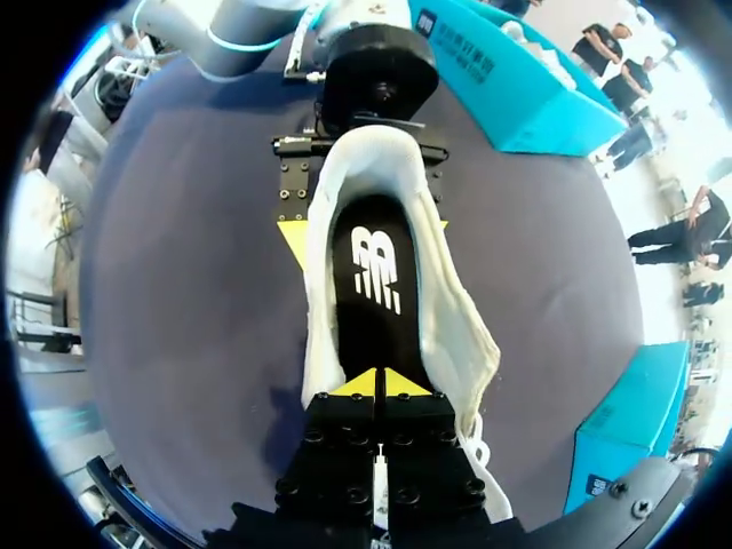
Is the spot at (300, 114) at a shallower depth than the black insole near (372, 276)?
no
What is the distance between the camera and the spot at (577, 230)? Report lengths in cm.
26.1 cm
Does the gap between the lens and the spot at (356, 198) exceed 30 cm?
no
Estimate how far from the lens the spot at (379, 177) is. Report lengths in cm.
11.6 cm
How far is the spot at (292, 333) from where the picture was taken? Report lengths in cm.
18.2 cm
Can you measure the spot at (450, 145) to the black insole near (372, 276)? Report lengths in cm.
19.7 cm
